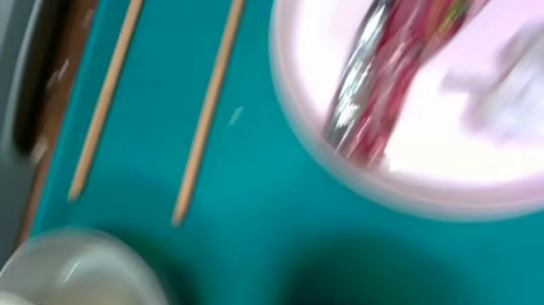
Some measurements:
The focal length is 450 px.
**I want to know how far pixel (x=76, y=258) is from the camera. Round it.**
25 cm

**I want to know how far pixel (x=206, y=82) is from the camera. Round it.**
27 cm

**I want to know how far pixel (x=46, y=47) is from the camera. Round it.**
28 cm

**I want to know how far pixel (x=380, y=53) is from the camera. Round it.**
22 cm

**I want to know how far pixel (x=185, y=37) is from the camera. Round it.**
28 cm

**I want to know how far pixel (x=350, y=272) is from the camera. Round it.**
25 cm

